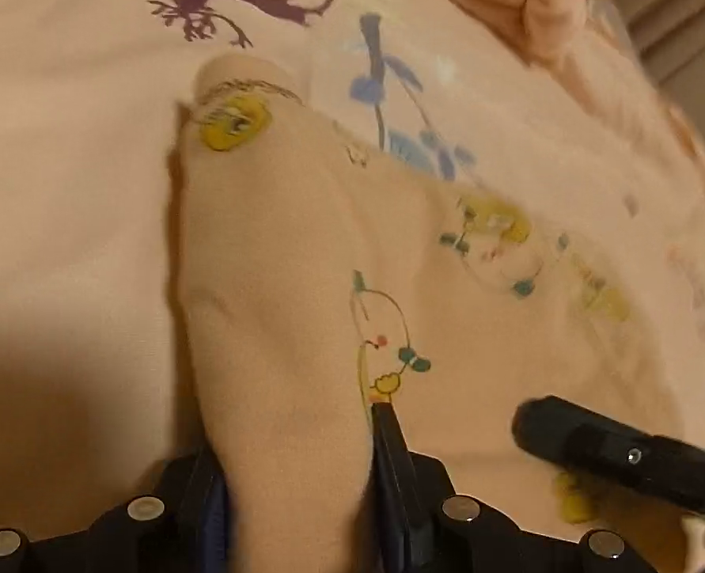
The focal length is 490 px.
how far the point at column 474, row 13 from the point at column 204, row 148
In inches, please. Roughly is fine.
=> Roughly 17 inches
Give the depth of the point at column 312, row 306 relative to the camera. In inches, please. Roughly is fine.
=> Roughly 4 inches
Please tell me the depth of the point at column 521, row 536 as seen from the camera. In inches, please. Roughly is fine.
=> Roughly 3 inches
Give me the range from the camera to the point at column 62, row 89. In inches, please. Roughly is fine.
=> Roughly 5 inches
